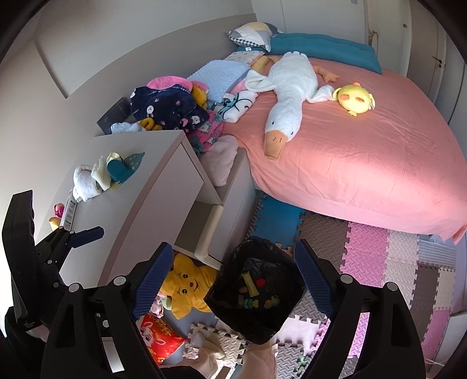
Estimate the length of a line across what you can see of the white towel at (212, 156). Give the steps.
Actual size: about 13.0 cm
Endpoints: (201, 153), (233, 164)
Size in the image = sqrt((233 - 201)^2 + (164 - 153)^2) = 34 px
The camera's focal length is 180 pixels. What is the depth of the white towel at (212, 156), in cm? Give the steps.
Depth = focal length * actual size / size in the image = 180 * 13.0 / 34 = 68.8 cm
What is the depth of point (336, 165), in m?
0.61
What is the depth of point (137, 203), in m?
0.29
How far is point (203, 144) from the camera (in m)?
0.66
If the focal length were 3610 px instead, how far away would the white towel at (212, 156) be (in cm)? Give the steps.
Depth = focal length * actual size / size in the image = 3610 * 13.0 / 34 = 1380.3 cm
